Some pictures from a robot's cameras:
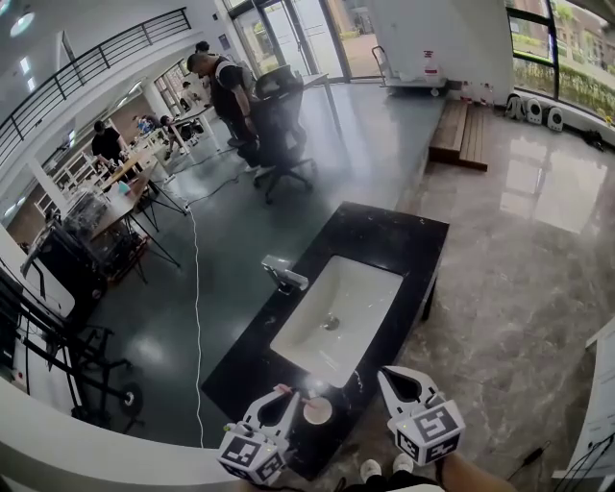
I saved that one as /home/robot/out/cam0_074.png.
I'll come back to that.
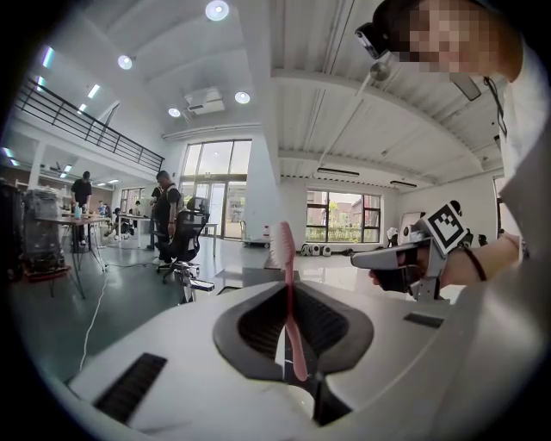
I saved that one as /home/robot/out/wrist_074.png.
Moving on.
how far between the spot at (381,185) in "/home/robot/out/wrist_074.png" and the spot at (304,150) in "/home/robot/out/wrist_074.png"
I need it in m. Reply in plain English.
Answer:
About 3.92 metres apart.
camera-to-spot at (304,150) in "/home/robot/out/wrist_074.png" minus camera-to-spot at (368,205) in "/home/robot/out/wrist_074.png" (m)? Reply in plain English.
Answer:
That's about -2.09 metres.
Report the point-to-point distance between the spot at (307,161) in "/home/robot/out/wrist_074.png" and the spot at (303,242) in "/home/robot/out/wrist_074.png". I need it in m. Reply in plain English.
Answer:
2.64 metres or so.
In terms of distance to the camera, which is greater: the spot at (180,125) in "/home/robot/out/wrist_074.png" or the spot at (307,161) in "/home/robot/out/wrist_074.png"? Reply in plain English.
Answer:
The more distant is the spot at (180,125) in "/home/robot/out/wrist_074.png".
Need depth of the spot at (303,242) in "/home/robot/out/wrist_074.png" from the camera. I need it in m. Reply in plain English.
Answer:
It's roughly 4.32 metres from the lens.
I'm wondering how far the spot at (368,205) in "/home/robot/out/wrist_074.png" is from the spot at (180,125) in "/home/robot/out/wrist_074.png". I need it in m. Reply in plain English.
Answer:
They're about 8.20 metres apart.
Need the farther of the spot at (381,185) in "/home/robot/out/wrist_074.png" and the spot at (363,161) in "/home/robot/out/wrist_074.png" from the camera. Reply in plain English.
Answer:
The spot at (381,185) in "/home/robot/out/wrist_074.png", it's more distant.
